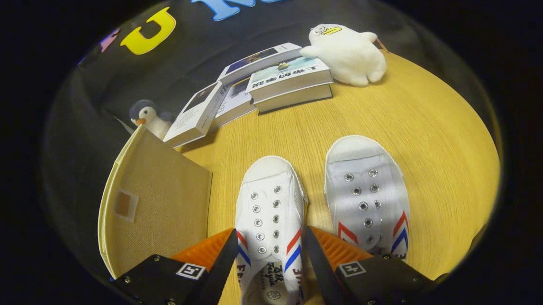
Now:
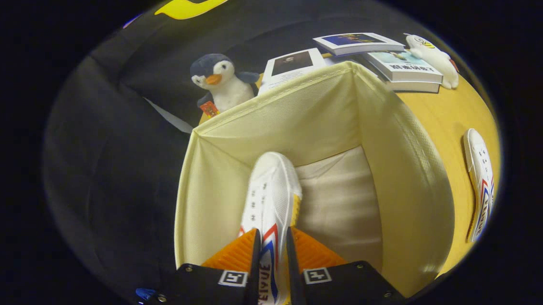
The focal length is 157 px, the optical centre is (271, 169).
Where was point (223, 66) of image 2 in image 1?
[144, 112]
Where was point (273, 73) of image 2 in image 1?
[185, 109]
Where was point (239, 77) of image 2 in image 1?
[160, 117]
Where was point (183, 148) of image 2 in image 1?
hidden
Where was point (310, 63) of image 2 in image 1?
[205, 98]
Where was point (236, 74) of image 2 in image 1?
[158, 115]
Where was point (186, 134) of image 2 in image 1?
hidden
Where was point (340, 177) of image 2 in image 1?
hidden
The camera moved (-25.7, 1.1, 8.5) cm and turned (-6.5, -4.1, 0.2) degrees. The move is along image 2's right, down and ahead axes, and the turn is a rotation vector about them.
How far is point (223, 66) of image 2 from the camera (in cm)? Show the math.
In image 1: (144, 112)
Lens distortion: too large to triangulate
Depth ~ 24.6 cm
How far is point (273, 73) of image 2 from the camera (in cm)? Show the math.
In image 1: (185, 109)
Lens distortion: too large to triangulate
Depth ~ 33.0 cm
